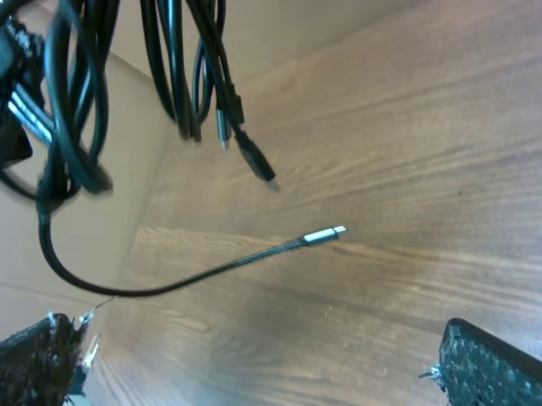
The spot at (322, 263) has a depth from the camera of 19.3 in.
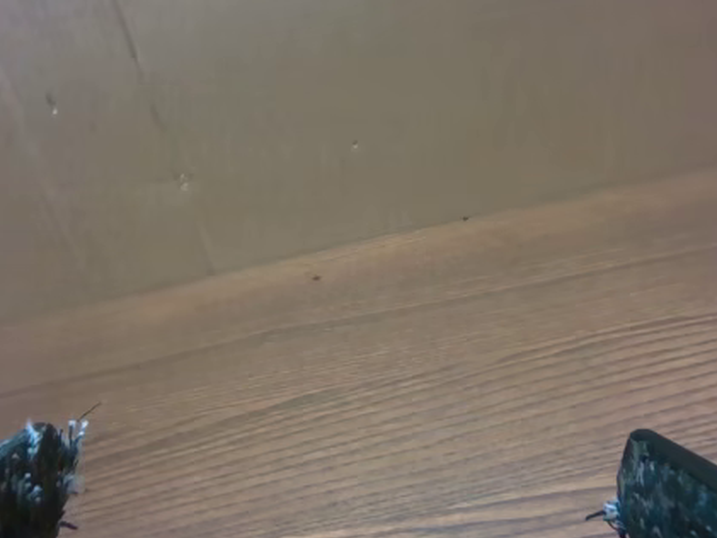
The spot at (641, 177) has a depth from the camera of 24.4 in.
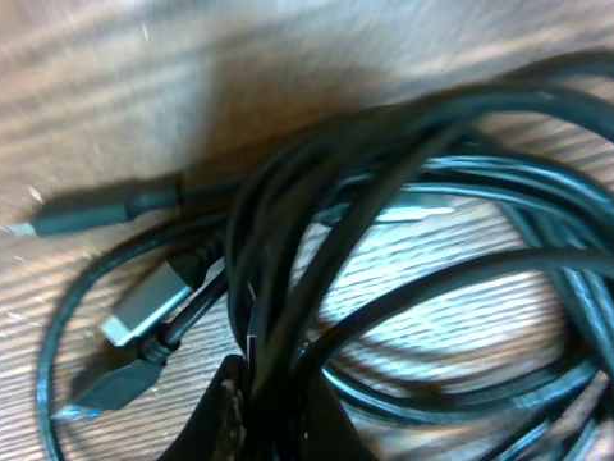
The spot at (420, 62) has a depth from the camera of 3.7 in.
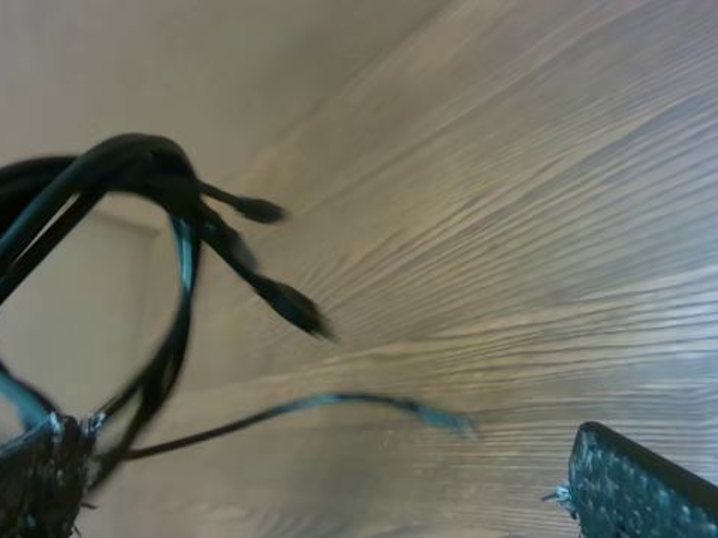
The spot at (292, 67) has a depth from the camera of 24.9 in.
